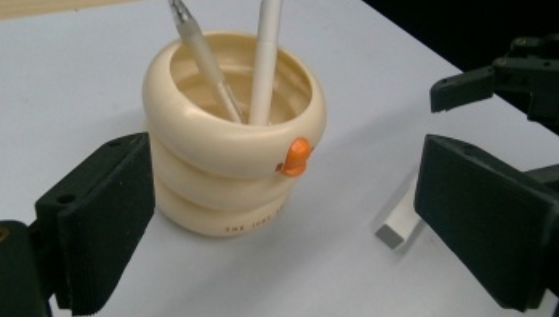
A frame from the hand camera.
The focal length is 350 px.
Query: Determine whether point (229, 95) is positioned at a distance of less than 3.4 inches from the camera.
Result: No.
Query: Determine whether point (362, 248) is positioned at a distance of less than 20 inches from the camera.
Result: Yes.
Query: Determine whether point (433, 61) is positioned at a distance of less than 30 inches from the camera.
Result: Yes.
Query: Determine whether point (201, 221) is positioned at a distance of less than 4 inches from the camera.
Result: No.
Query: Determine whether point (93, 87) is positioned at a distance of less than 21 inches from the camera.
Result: Yes.
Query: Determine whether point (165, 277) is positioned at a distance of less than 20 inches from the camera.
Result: Yes.
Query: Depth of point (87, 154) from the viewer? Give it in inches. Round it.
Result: 9 inches.
